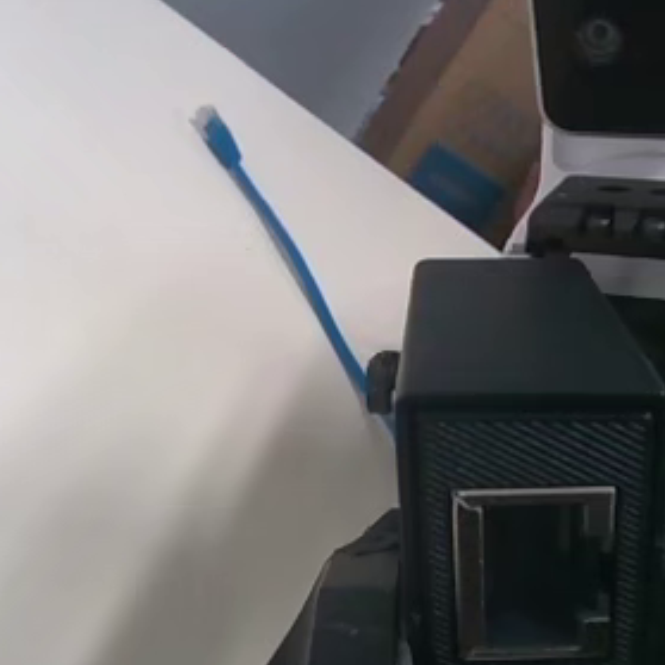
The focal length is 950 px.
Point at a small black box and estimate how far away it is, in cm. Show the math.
Location: (527, 401)
Edges: (407, 619), (652, 612)
Apparent size = √((652 − 407)² + (619 − 612)²) = 245 px
Physical size ≈ 2.0 cm
Depth = focal length × physical size / apparent size = 950 × 2.0 / 245 = 7.8 cm
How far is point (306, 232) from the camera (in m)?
0.493
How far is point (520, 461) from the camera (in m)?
0.074
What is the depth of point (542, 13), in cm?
15.4
